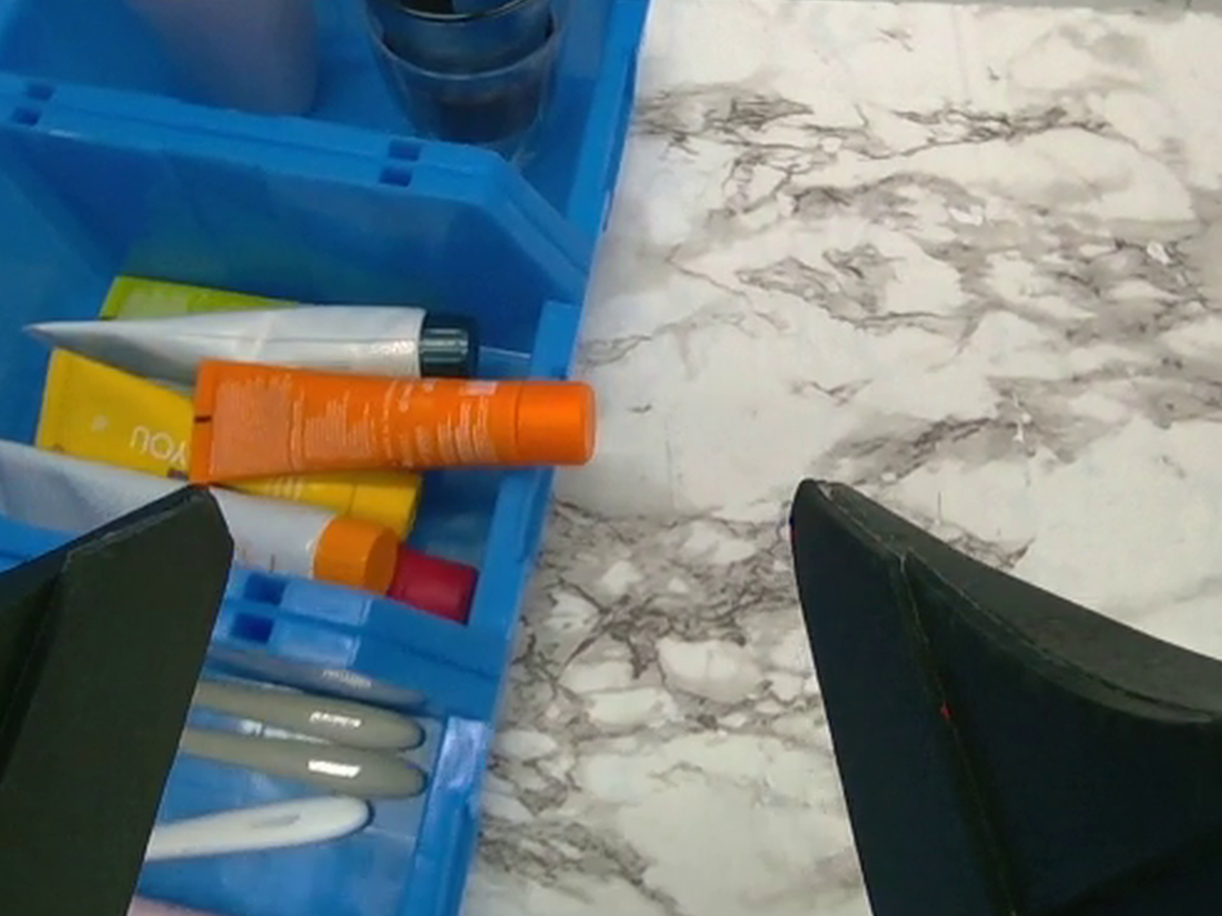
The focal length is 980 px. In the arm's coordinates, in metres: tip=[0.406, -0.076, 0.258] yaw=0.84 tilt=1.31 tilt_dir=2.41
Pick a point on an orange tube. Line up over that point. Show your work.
Orange tube: pixel (265, 419)
Going straight down, the gripper lands at: (534, 705)
Gap right in the picture: about -0.095 m
Gap up in the picture: about 0.092 m
Picture right, in the arm's axes = (cos(yaw), sin(yaw)) = (cos(0.84), sin(0.84)) = (0.667, 0.745)
Picture up, in the arm's axes = (-sin(yaw), cos(yaw)) = (-0.745, 0.667)
Move = gap right * picture right + gap up * picture up = -0.095 * (0.667, 0.745) + 0.092 * (-0.745, 0.667) = (-0.132, -0.009) m
New position = tip + move = (0.406, -0.076) + (-0.132, -0.009) = (0.274, -0.085) m
Distance to move = sqrt((-0.132)^2 + (-0.009)^2) = 0.132 m
Lined up before the move (within 0.02 m)? 0.132 >= 0.02, so no
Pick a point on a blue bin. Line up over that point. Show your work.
Blue bin: pixel (55, 36)
Going straight down, the gripper lands at: (534, 705)
Gap right in the picture: about -0.183 m
Gap up in the picture: about 0.237 m
Picture right, in the arm's axes = (cos(yaw), sin(yaw)) = (cos(0.84), sin(0.84)) = (0.667, 0.745)
Picture up, in the arm's axes = (-sin(yaw), cos(yaw)) = (-0.745, 0.667)
Move = gap right * picture right + gap up * picture up = -0.183 * (0.667, 0.745) + 0.237 * (-0.745, 0.667) = (-0.299, 0.022) m
New position = tip + move = (0.406, -0.076) + (-0.299, 0.022) = (0.107, -0.054) m
Distance to move = sqrt((-0.299)^2 + 0.022^2) = 0.300 m
Lined up before the move (within 0.02 m)? 0.300 >= 0.02, so no
